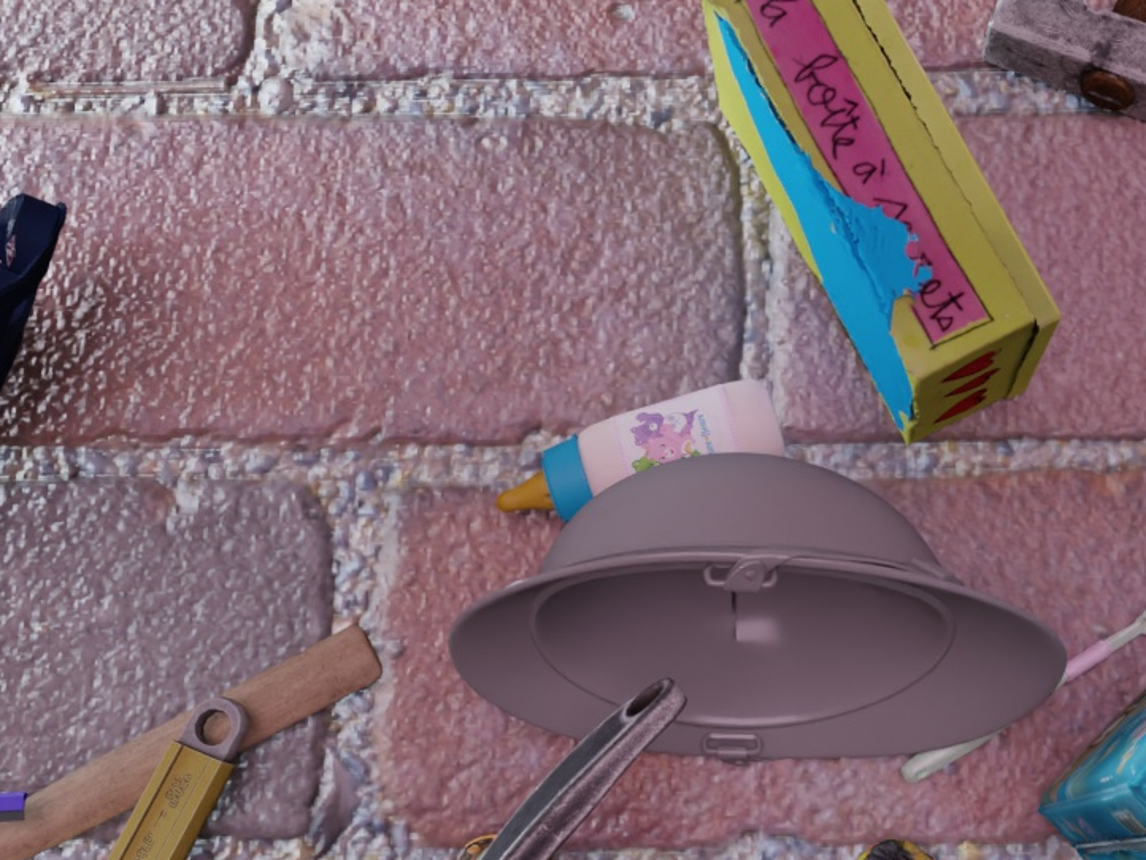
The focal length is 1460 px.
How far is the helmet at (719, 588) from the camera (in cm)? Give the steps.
Edges: (446, 646), (1065, 646)
Real size ≈ 28.5 cm
Size in the image = 1065 − 446 = 619 px
Depth = focal length × real size ÷ size in the image = 1460 × 28.5 ÷ 619 = 67.2 cm
